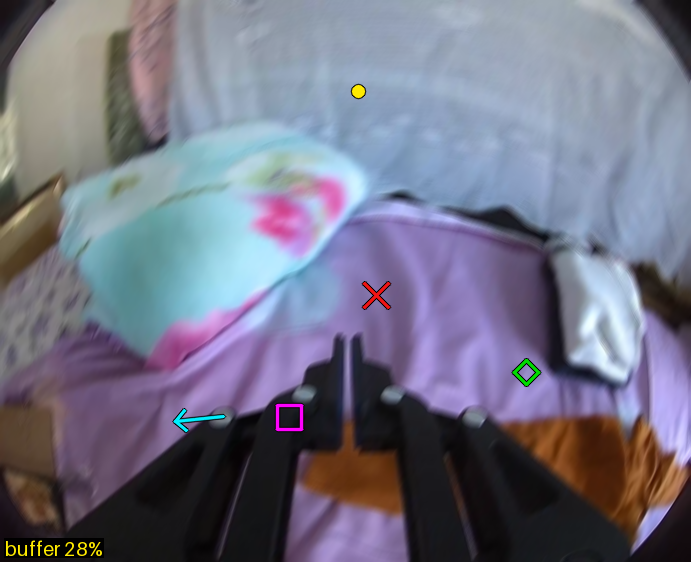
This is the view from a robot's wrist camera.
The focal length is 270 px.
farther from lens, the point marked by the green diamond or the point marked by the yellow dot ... The point marked by the yellow dot.
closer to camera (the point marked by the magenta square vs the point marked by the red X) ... The point marked by the magenta square.
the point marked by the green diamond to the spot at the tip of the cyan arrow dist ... 39.6 cm.
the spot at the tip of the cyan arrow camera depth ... 18.5 cm.
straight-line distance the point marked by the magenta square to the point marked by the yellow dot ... 54.7 cm.
